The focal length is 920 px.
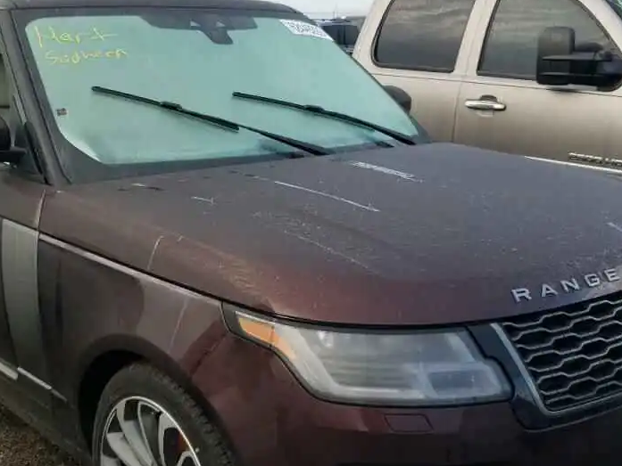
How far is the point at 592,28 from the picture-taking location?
5.48 meters

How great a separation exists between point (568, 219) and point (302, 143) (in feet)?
3.75

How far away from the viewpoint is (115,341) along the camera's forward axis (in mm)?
2552

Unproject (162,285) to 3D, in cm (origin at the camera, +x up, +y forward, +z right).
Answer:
(-14, 241, -39)

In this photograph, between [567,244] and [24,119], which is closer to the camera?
[567,244]

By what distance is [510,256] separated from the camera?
229 centimetres

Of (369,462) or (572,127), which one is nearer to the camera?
(369,462)

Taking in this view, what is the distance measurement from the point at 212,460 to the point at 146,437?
36 cm

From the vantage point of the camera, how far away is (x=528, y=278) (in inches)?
87.2

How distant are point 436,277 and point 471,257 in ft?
0.47

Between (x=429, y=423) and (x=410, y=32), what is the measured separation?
479 centimetres

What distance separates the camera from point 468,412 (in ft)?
6.74

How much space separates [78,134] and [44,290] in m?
0.54

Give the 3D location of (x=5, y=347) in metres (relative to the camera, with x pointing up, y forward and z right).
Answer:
(-0.41, 3.23, -1.09)

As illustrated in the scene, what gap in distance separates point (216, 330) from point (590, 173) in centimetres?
166

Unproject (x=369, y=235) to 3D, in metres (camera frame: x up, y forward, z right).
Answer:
(-0.01, 2.40, 0.15)

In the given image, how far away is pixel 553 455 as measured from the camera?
213 centimetres

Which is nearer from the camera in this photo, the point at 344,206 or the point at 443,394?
the point at 443,394

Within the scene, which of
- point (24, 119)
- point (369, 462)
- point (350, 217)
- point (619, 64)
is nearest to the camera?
point (369, 462)

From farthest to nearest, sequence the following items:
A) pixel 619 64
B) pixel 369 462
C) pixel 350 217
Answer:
pixel 619 64 → pixel 350 217 → pixel 369 462

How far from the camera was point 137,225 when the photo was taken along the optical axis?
2.57m

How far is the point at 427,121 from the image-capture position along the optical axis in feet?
20.1

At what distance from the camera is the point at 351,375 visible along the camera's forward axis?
81.8 inches
